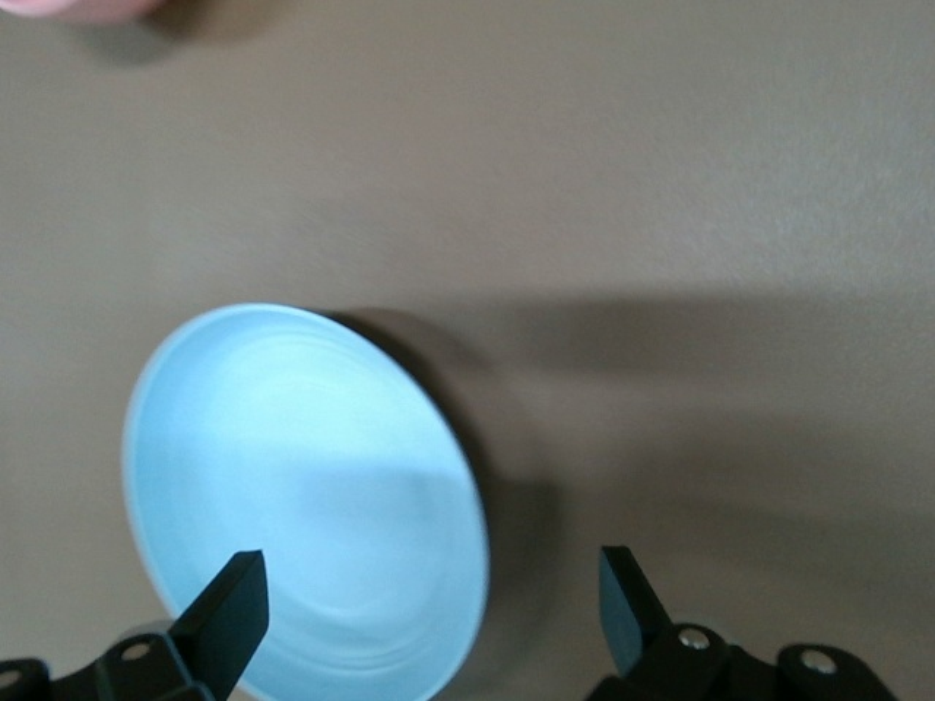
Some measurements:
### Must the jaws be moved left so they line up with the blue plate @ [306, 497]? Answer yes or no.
yes

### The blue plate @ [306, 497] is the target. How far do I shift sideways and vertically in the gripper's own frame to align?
left: 0.069 m, down: 0.024 m

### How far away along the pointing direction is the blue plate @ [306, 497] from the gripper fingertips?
0.112 m

